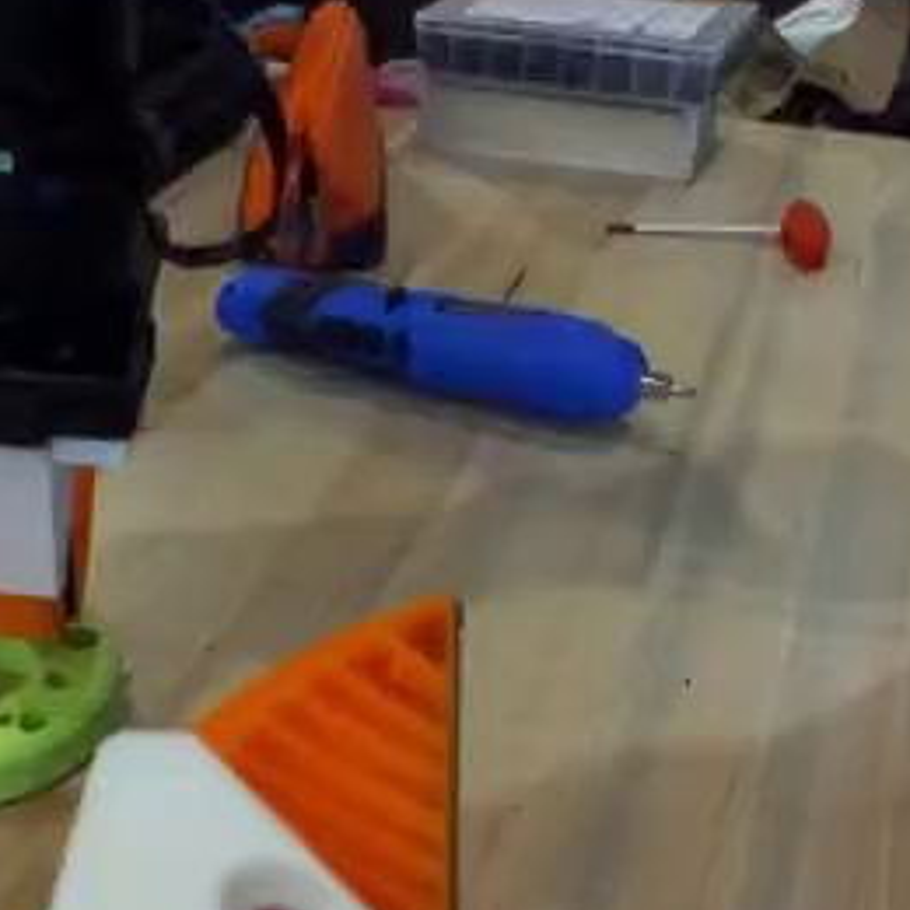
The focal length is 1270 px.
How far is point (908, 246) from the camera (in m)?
0.74
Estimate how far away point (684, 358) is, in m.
0.62
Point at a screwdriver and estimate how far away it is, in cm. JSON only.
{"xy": [540, 365], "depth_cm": 54.3}
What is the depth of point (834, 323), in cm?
65.5
